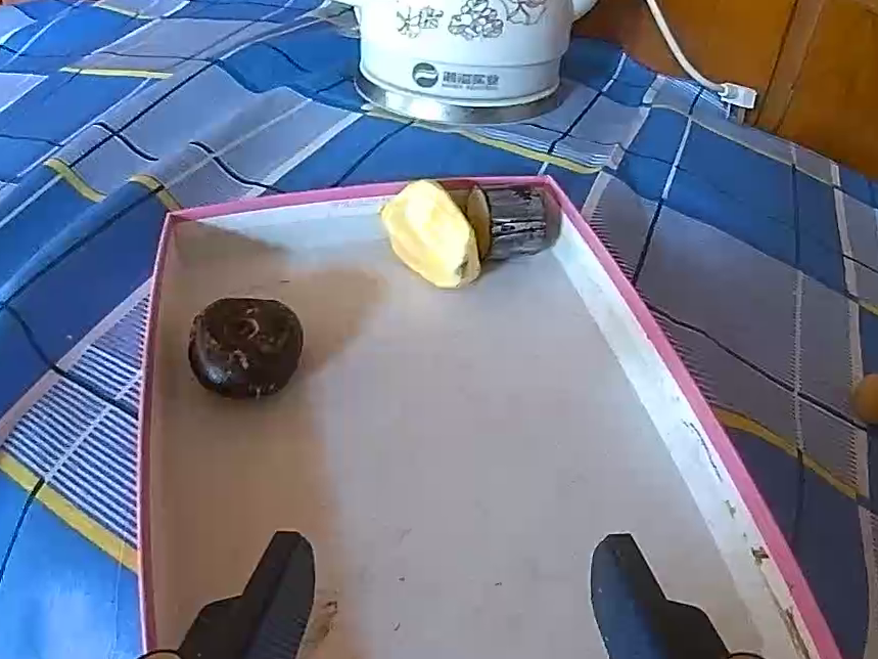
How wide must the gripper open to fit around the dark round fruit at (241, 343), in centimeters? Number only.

4.2

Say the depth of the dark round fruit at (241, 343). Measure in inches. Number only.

8.6

